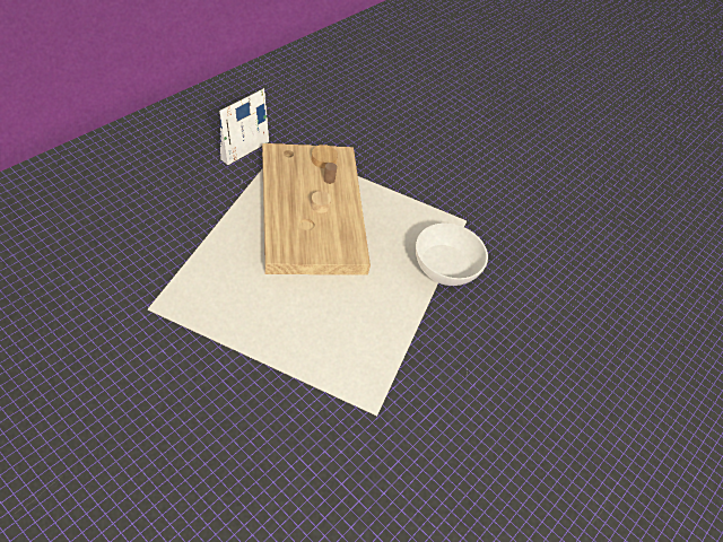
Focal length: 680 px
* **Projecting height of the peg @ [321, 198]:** 1.3 cm
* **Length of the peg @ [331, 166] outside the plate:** 2.1 cm
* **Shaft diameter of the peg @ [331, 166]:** 1.4 cm
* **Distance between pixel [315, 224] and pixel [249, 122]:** 16.2 cm
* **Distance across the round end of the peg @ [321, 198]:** 2.2 cm
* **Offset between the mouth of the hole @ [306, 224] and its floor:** 0.4 cm
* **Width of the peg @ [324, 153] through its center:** 3.1 cm
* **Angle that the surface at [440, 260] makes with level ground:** 0 deg
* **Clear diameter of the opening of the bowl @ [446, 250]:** 7.7 cm
